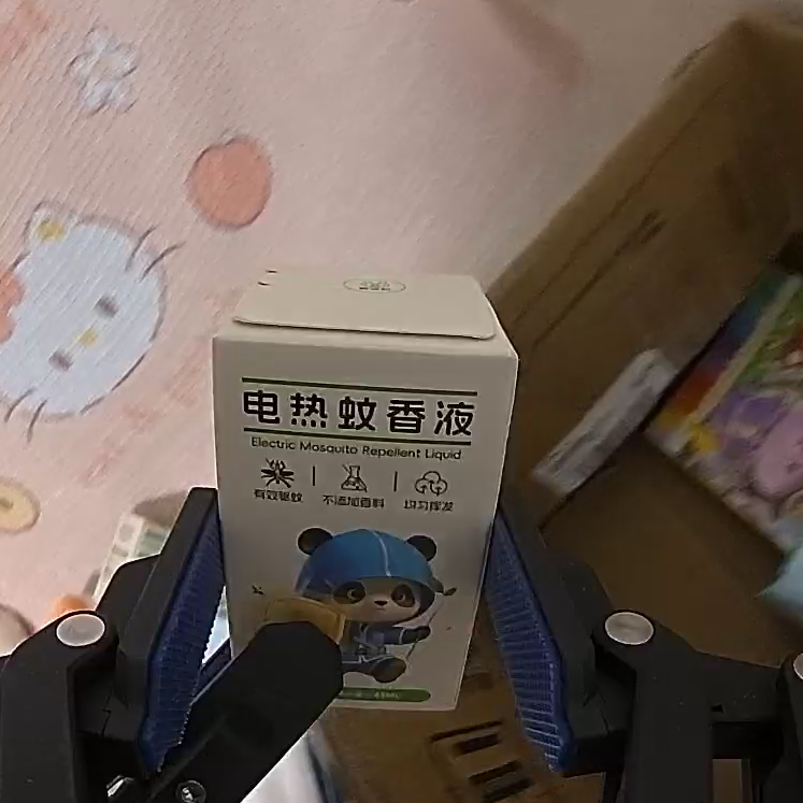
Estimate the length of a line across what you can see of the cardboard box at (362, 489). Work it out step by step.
Real size ~ 4.7 cm
Opposite edges: (219, 484), (498, 495)
Size in pixels = sqrt((498 - 219)**2 + (495 - 484)**2) = 279 px
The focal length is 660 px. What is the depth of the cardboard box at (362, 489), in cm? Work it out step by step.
Depth = focal length * real size / size in pixels = 660 * 4.7 / 279 = 11.1 cm
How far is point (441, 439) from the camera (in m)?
0.103
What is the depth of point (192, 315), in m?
0.496
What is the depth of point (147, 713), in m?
0.067
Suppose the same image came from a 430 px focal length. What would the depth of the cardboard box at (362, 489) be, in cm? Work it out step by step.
Depth = focal length * real size / size in pixels = 430 * 4.7 / 279 = 7.2 cm
